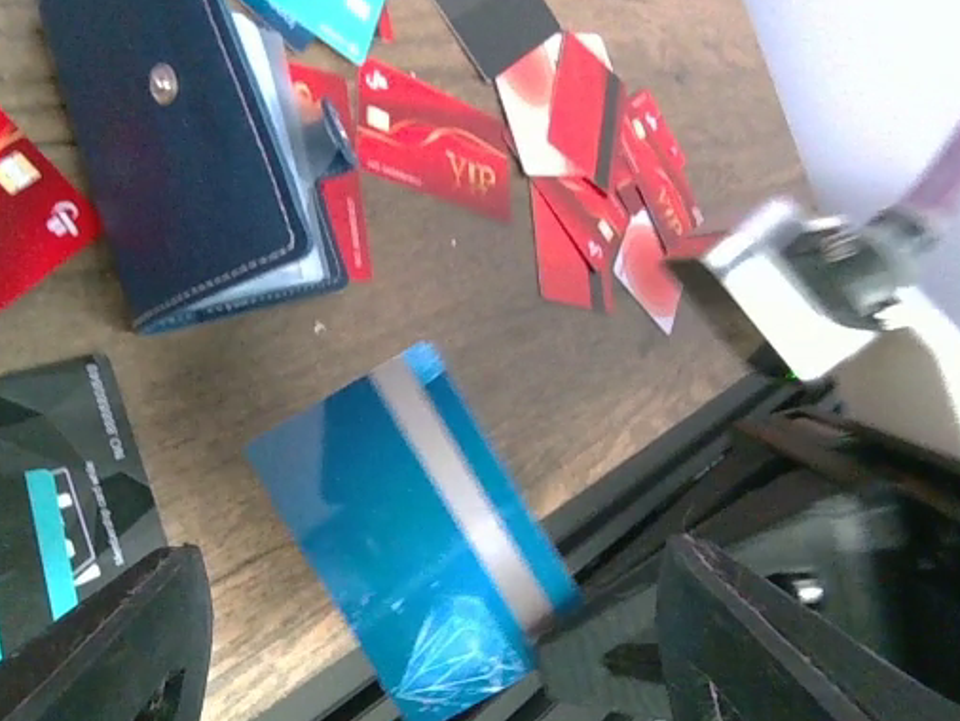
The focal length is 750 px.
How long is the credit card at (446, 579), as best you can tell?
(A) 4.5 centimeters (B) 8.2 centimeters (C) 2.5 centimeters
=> B
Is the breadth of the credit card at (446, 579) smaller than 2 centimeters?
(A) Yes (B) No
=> B
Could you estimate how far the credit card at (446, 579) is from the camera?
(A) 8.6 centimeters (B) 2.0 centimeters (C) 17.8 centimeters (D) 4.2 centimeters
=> C
